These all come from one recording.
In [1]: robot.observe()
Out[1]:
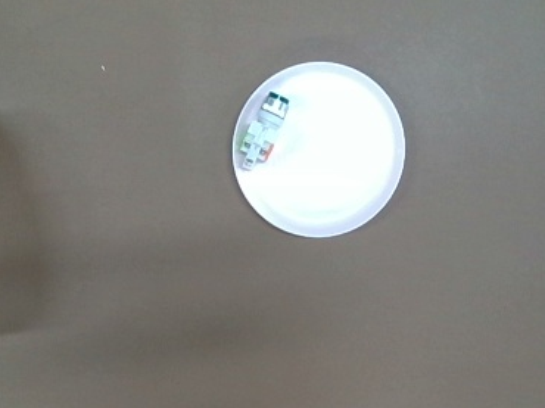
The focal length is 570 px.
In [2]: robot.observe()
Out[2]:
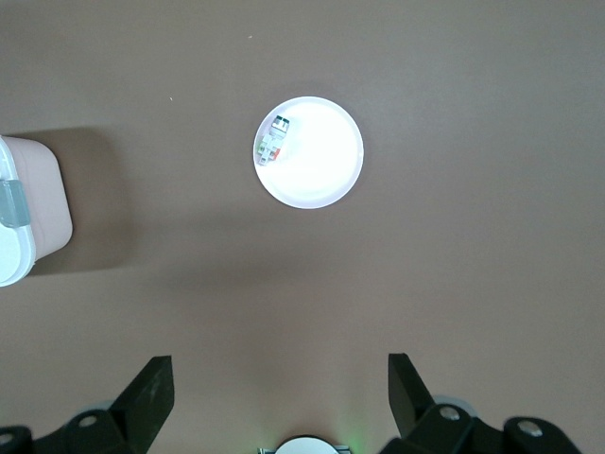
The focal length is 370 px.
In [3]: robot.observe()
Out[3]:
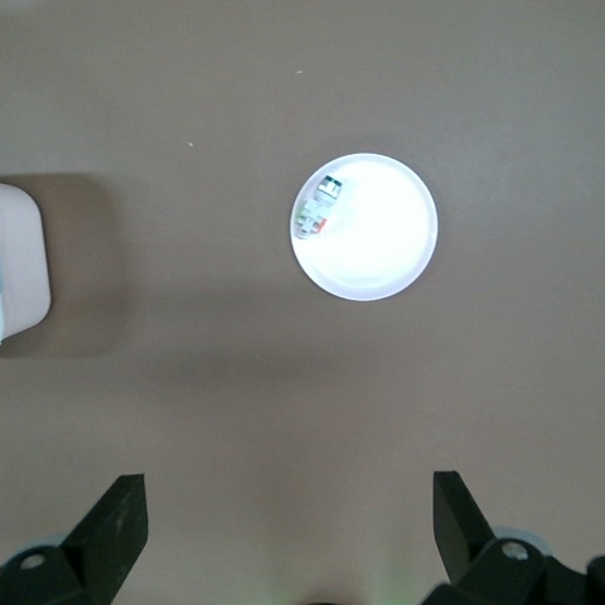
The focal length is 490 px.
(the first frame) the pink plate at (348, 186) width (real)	18.4 centimeters.
